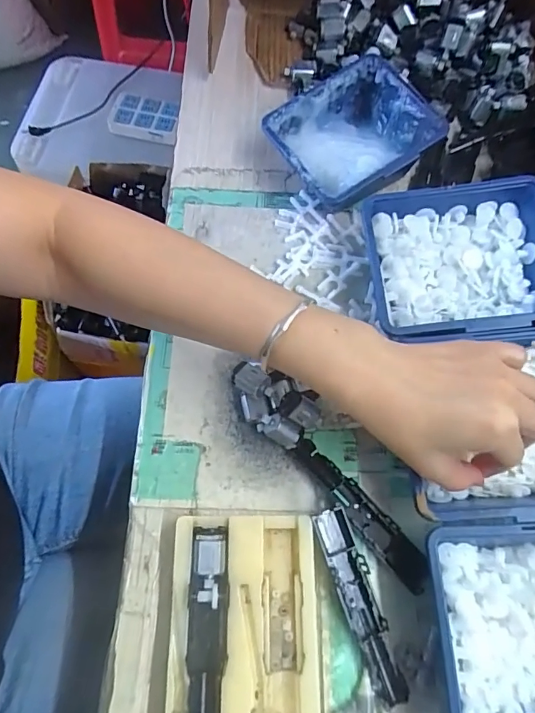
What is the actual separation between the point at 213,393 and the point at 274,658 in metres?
0.179

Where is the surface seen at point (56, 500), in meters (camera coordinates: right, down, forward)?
(-0.180, 0.123, 0.396)

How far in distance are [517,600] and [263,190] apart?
372 millimetres

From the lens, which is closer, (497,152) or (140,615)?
(140,615)

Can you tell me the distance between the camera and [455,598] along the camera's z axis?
0.927 ft

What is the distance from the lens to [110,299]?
0.279 m

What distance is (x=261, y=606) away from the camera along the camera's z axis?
0.946ft

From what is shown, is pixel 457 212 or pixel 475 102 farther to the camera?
pixel 475 102

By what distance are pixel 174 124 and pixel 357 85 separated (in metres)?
0.595

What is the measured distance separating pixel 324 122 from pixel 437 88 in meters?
0.126

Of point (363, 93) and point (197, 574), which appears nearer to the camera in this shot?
point (197, 574)

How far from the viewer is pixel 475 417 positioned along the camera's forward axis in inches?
9.51

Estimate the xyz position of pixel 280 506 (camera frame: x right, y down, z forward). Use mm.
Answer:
(9, 106, 327)

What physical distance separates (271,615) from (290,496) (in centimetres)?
7.5

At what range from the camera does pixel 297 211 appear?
41.5 centimetres

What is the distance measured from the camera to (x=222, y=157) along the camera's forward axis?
446 mm

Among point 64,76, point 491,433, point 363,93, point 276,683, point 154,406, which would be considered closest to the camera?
point 491,433

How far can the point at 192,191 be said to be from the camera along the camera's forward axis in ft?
1.400

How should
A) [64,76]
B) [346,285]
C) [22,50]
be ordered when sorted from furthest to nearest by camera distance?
[22,50]
[64,76]
[346,285]

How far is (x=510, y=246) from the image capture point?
14.54 inches

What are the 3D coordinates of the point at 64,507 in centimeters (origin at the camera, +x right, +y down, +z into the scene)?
(-17.4, 12.9, 39.8)

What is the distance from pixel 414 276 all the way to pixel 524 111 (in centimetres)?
22.9

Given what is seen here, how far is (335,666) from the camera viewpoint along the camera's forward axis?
0.960ft
